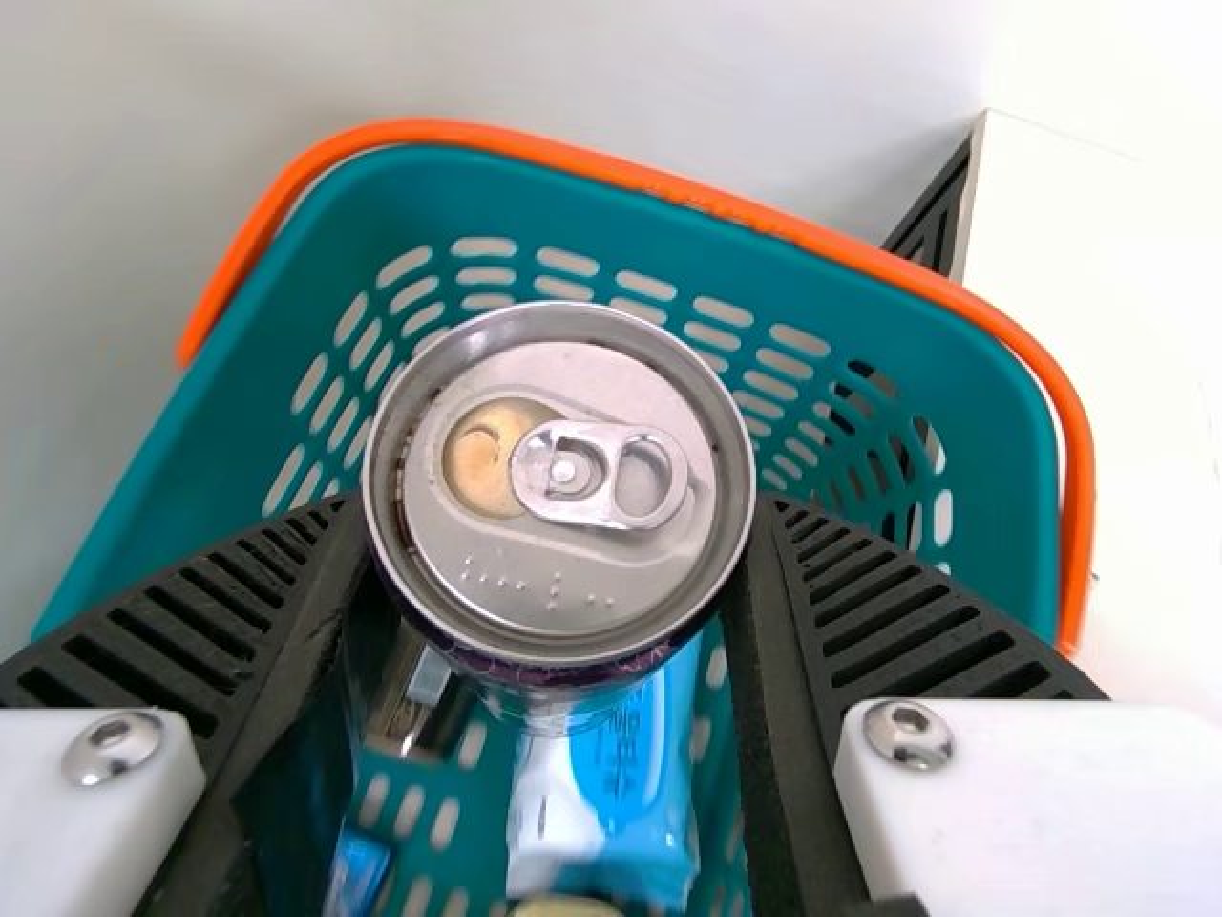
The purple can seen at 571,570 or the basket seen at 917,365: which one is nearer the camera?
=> purple can
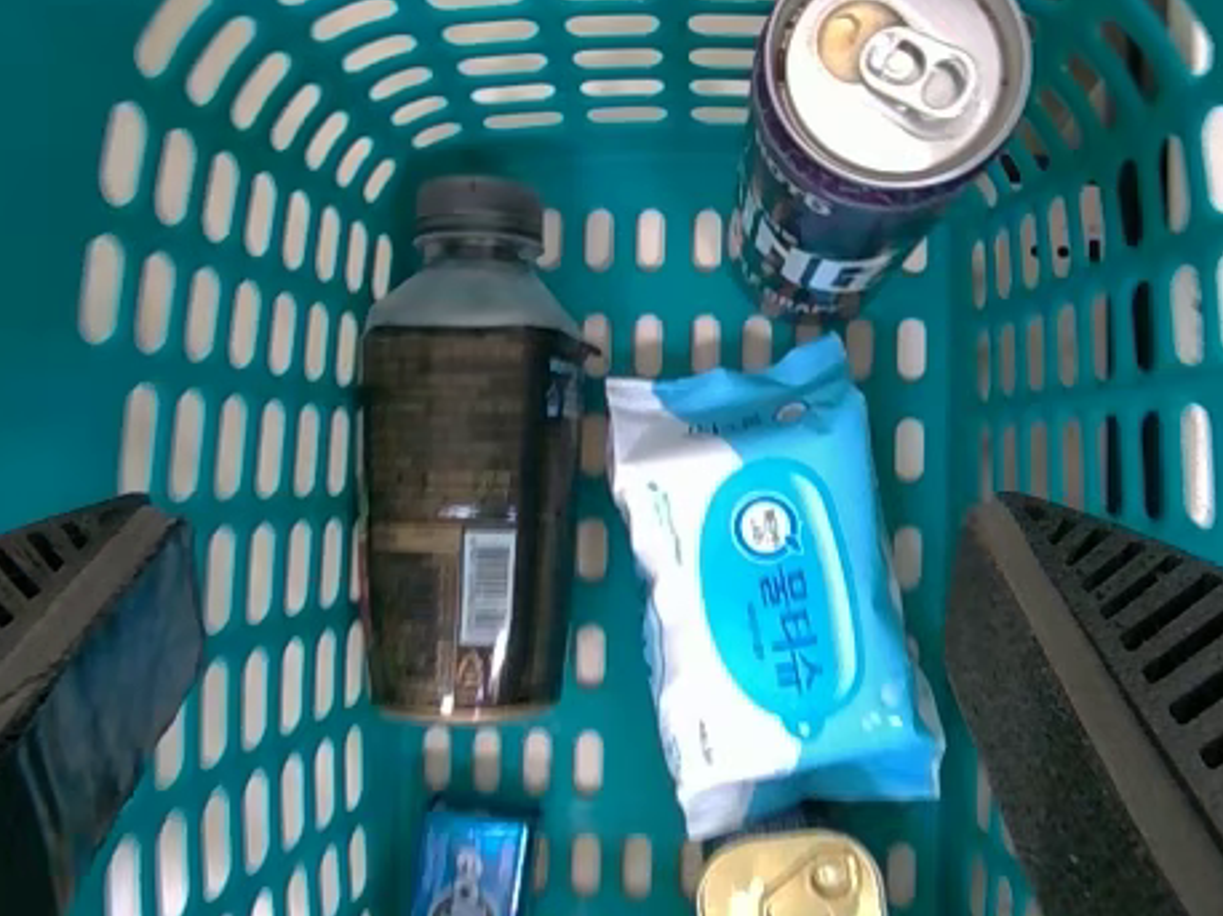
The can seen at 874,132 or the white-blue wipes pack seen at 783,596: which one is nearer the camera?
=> can
